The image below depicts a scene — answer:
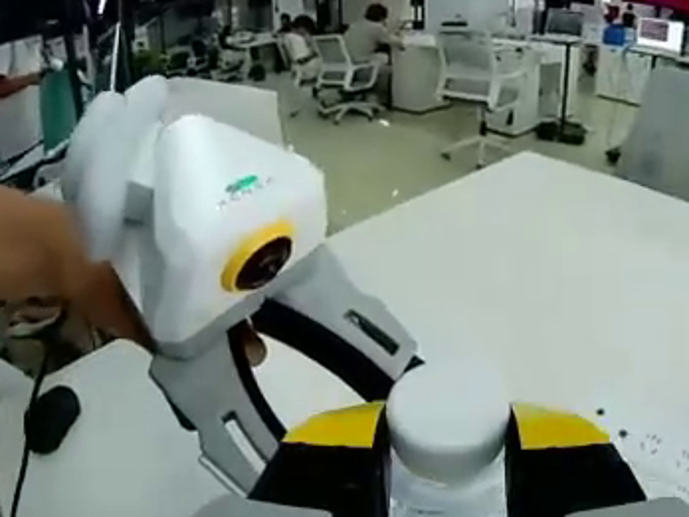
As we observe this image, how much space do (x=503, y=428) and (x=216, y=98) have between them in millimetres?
2294

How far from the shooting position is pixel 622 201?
0.685 meters

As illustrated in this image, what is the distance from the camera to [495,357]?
0.432m

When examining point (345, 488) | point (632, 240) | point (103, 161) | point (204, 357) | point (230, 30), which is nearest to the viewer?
point (345, 488)

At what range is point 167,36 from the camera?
5022 mm

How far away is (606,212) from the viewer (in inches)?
25.66

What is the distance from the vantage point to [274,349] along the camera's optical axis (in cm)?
49.1

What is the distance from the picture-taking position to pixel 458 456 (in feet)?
0.298

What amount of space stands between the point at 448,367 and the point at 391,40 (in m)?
4.263

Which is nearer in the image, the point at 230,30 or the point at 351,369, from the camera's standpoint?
the point at 351,369

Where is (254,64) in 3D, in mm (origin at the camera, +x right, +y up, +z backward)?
(-1309, 2522, -5084)

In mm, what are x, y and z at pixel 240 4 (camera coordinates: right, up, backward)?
(-1773, 3707, -5355)

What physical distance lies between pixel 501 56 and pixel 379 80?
1.496 metres

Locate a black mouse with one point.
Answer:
[52, 416]

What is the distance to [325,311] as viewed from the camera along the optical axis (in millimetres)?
172

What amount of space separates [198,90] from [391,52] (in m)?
2.298

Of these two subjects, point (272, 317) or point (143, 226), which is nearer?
point (143, 226)

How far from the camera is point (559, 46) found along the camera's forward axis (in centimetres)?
301.8
